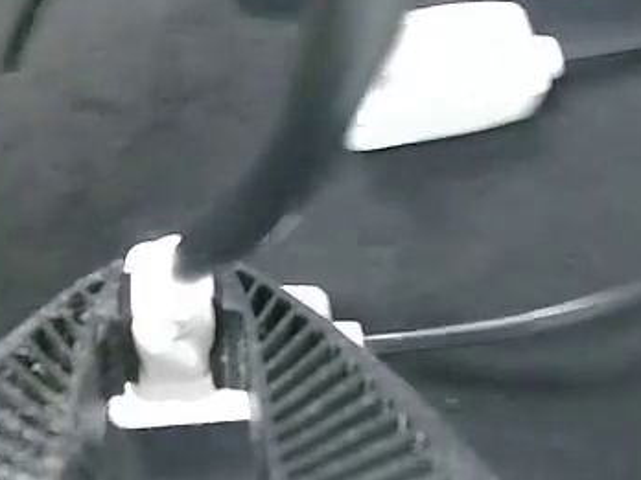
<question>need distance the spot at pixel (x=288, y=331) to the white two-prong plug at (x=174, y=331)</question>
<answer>0.018 meters.</answer>
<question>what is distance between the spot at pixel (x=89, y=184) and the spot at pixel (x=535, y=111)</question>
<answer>0.120 meters.</answer>
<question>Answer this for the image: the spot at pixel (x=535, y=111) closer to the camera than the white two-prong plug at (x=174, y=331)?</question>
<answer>No.</answer>
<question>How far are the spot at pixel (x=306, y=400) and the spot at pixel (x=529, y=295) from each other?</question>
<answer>0.123 meters.</answer>
